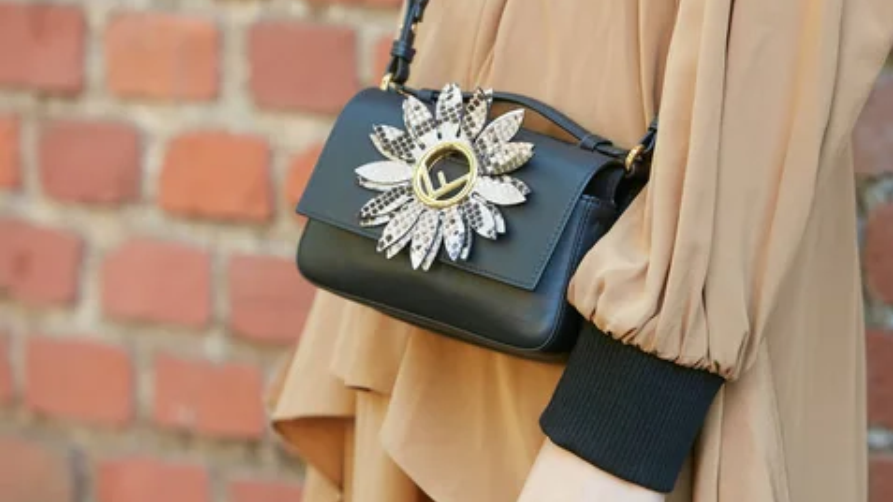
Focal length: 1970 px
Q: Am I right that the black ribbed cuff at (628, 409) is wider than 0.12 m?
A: No
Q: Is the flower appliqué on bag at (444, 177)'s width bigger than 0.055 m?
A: Yes
